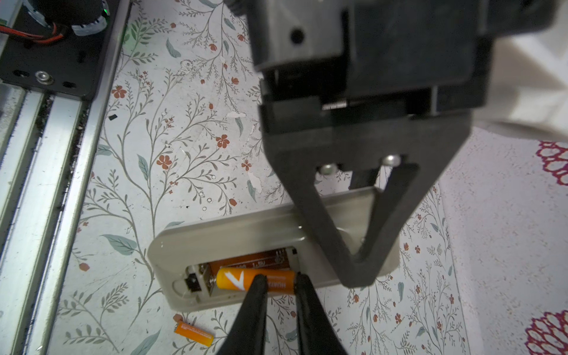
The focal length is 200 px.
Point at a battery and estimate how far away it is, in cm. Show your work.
Position in the image: (184, 329)
Opposite edges: (175, 325), (212, 341)
Apparent size = sqrt((212 - 175)^2 + (341 - 325)^2) = 40 px
Real size: about 4.4 cm
Distance = focal length * real size / apparent size = 200 * 4.4 / 40 = 22.0 cm
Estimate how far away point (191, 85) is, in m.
0.280
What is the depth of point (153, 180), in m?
0.235
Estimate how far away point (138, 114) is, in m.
0.242
